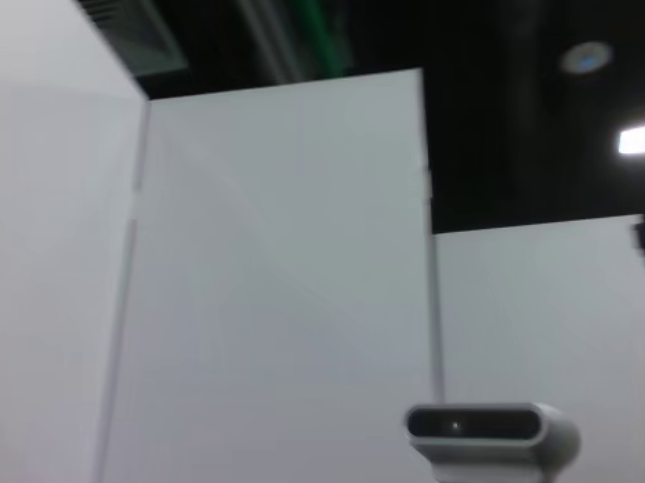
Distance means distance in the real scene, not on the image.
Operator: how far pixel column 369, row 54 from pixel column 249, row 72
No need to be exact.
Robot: 0.6 m
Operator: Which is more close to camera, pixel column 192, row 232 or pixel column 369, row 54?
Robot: Pixel column 192, row 232
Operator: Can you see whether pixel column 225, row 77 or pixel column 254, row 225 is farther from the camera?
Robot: Pixel column 225, row 77
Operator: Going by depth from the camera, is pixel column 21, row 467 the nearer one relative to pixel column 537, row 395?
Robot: Yes
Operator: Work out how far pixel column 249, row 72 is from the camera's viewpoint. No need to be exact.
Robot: 3.8 m
